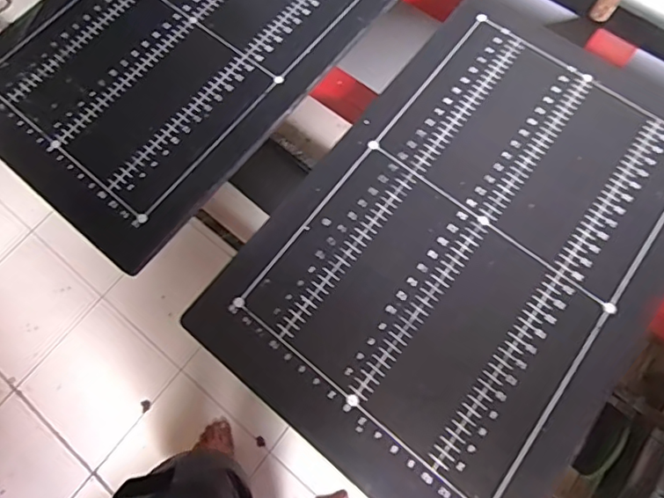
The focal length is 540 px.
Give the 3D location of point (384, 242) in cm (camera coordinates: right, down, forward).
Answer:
(6.1, -1.0, 63.1)

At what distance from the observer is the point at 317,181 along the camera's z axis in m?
0.648

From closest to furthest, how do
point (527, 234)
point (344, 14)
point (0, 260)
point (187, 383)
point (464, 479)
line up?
1. point (464, 479)
2. point (527, 234)
3. point (344, 14)
4. point (187, 383)
5. point (0, 260)

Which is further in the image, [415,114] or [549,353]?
[415,114]

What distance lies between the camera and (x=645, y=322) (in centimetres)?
61.1

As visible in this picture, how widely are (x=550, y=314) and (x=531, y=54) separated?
1.142 ft

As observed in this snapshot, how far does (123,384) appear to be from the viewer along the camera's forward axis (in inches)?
60.29

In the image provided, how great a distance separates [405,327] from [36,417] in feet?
4.371

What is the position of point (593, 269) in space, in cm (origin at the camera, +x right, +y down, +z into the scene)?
(29.5, 2.0, 62.6)

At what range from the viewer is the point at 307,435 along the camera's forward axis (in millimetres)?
577

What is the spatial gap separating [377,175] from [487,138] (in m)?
0.148

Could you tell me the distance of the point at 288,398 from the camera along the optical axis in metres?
0.588

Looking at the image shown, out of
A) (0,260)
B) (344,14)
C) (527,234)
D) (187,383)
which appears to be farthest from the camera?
(0,260)

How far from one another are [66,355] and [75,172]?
106.2cm

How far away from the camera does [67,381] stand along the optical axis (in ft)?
5.065

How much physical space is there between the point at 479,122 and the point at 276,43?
0.968ft

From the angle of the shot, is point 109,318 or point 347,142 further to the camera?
point 109,318

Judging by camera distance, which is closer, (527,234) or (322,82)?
(527,234)

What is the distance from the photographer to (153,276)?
5.134 feet

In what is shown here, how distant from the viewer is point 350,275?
0.621 m

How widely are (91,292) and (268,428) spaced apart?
651 millimetres

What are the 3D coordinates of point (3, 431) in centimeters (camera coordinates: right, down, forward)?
(-89.2, 48.7, 150.5)

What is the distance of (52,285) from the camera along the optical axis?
159.8cm
